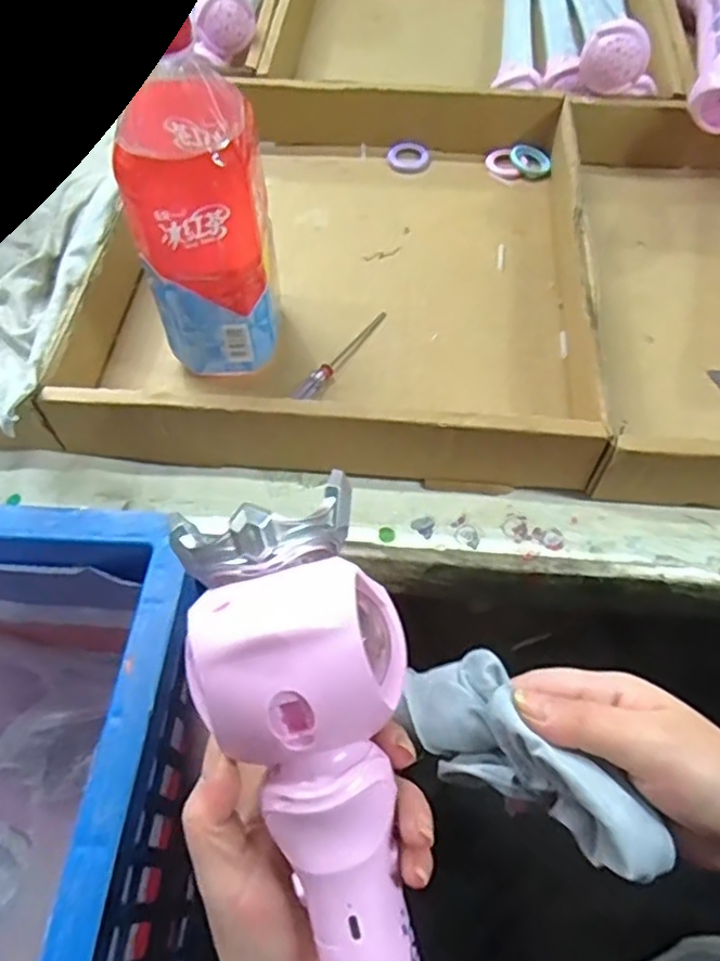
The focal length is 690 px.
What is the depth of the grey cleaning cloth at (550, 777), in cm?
29.6
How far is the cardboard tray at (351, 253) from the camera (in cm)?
52.2
